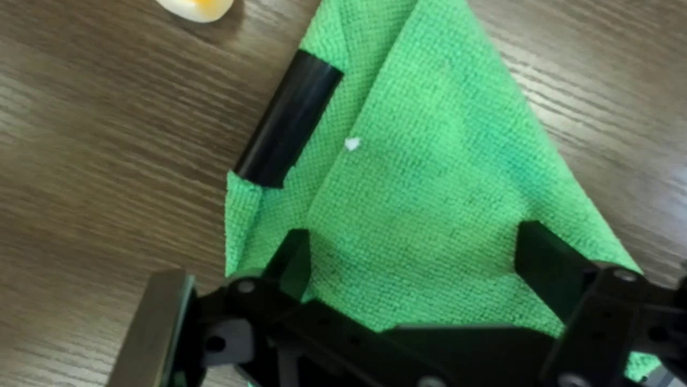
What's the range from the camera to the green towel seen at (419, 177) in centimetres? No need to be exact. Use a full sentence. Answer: In camera coordinates, the green towel seen at (419, 177) has a depth of 15 cm.
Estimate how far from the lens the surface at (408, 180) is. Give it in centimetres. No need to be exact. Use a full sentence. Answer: Seen from the camera, the surface at (408, 180) lies at a depth of 15 cm.
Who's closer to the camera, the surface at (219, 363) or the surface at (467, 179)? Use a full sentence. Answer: Depth-wise, of the surface at (219, 363) and the surface at (467, 179), the nearer is the surface at (219, 363).
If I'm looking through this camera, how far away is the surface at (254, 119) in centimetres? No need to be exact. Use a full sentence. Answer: The camera sees the surface at (254, 119) at a depth of 16 cm.
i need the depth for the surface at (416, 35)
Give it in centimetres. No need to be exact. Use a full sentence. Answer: The photo places the surface at (416, 35) at a depth of 14 cm.
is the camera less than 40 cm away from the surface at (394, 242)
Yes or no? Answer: yes
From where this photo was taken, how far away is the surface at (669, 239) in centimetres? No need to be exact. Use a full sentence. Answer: The surface at (669, 239) sits 17 cm from the camera.
